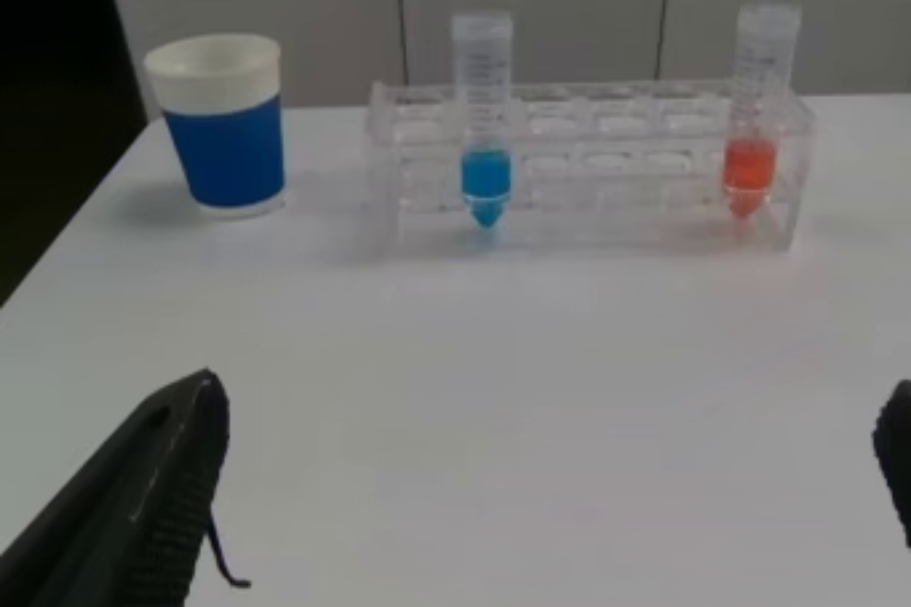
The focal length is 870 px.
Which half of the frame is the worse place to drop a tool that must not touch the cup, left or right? Left
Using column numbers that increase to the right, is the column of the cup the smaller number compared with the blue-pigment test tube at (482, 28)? Yes
